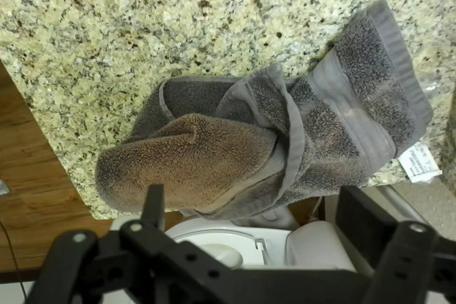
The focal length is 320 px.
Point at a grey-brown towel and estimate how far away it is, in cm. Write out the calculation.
Location: (252, 142)
Opposite edges: (99, 194), (414, 76)
Apparent span = sqrt((414 - 99)^2 + (194 - 76)^2) = 336 px
Actual span: about 36.6 cm
Distance = focal length * actual span / apparent span = 320 * 36.6 / 336 = 34.9 cm
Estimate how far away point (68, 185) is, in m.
1.741
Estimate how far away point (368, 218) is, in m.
0.133
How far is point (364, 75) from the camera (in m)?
0.325
